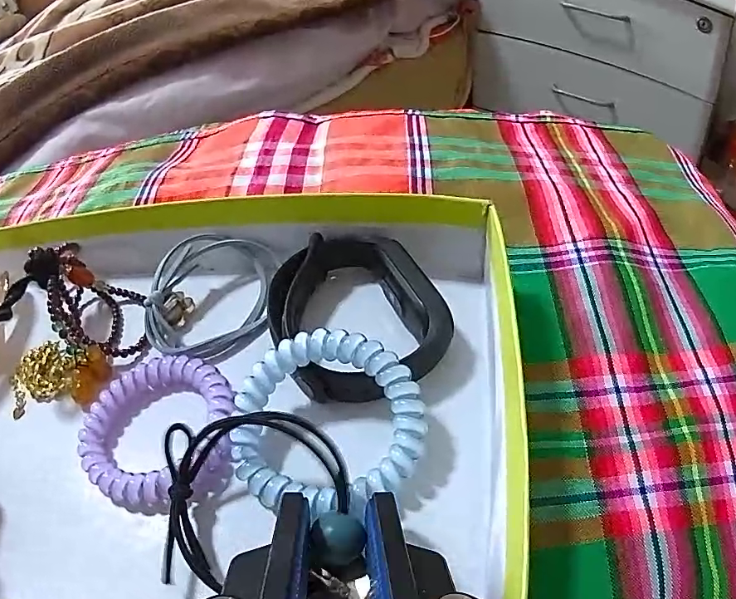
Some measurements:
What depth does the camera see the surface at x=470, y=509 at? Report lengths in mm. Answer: 127
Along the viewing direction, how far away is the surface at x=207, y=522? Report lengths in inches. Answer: 5.0
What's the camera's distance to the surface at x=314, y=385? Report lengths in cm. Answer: 14.9
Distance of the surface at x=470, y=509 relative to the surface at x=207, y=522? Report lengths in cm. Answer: 7.3
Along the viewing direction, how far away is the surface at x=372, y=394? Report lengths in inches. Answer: 5.9
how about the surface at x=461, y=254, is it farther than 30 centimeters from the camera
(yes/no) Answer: no
